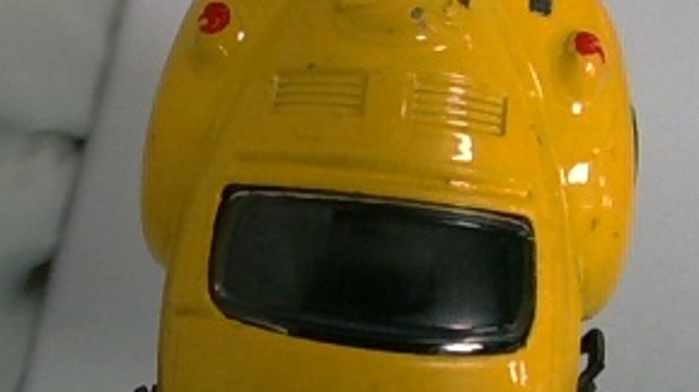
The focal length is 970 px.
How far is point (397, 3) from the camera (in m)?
0.085
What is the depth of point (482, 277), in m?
0.078
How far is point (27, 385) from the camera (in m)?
0.338
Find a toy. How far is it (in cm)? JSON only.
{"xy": [390, 173], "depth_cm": 8.0}
